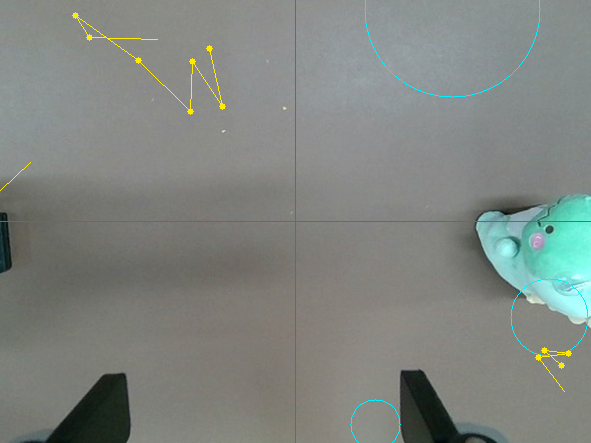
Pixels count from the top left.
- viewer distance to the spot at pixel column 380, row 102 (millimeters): 575
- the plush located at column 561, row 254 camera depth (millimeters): 442
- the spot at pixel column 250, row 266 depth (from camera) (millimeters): 631
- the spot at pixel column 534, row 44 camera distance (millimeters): 552
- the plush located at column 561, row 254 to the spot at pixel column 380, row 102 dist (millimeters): 271
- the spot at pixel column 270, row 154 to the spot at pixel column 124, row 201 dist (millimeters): 206
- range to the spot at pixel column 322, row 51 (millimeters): 564
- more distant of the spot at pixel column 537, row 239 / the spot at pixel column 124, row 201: spot at pixel column 124, row 201
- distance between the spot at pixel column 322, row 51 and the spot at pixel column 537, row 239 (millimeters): 325
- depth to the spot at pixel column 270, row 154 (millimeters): 595
